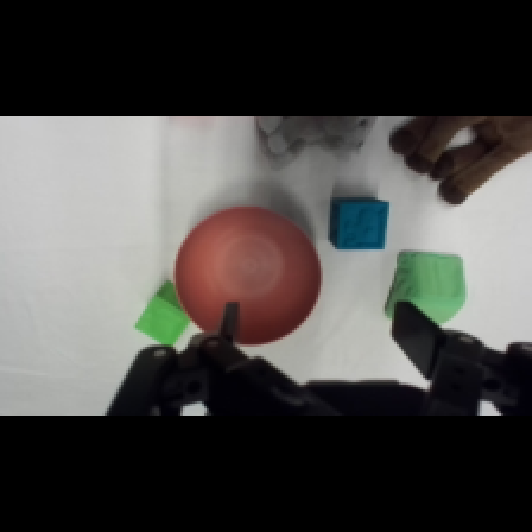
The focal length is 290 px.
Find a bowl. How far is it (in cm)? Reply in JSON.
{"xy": [248, 274], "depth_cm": 40.6}
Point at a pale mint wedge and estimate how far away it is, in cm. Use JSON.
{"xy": [431, 283], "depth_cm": 36.4}
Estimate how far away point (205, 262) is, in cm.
38.9
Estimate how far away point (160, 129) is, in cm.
35.2
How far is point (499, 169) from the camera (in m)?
0.326
